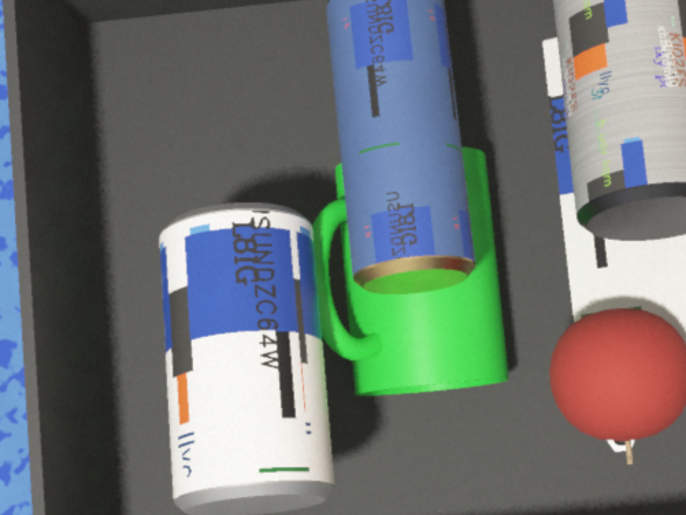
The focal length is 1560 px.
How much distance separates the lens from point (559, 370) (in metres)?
0.649

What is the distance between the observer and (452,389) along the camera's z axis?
2.516ft

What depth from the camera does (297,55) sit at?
0.795m

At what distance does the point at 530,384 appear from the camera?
76.4 centimetres

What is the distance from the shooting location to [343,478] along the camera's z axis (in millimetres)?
766

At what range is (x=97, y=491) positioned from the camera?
0.753 meters

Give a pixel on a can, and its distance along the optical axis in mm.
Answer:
(399, 136), 657 mm

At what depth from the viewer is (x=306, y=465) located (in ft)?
2.053

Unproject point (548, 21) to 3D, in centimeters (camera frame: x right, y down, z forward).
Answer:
(10.4, -12.0, 78.6)

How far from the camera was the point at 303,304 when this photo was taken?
2.129 ft
